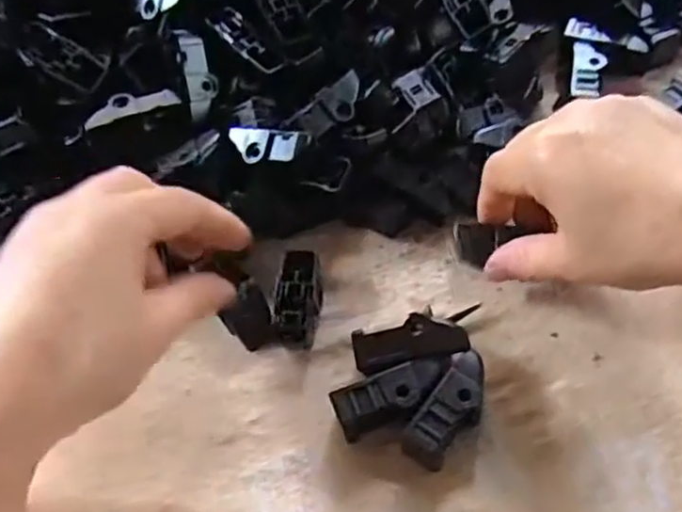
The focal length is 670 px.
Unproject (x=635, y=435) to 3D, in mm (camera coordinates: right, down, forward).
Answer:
(122, 74, 268)

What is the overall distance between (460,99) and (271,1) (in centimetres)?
10.8

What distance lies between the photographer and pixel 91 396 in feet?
0.69

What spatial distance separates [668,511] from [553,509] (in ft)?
0.15

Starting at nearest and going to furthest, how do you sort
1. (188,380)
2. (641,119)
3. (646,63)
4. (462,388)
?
(641,119) < (462,388) < (188,380) < (646,63)

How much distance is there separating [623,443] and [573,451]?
0.069ft

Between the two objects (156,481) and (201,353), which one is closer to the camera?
(156,481)

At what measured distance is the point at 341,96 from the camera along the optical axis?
33.5 cm

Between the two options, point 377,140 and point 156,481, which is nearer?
point 156,481

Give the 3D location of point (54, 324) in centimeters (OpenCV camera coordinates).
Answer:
(-8.2, 2.0, 20.2)

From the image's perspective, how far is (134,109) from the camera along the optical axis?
332 millimetres

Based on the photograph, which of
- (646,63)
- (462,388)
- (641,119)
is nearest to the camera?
(641,119)

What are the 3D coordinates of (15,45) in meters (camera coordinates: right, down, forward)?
(-0.157, -0.102, 0.346)

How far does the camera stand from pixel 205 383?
31.4cm

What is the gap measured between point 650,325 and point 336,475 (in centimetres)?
15.3

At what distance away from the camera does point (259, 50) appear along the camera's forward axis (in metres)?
0.34

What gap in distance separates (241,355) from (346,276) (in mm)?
62

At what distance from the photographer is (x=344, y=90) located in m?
0.34

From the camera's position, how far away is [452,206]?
0.33 metres

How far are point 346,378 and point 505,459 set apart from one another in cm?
7.8

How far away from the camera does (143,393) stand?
1.031 ft

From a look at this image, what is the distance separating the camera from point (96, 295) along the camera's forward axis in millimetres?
216

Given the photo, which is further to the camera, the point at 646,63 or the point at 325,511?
the point at 646,63
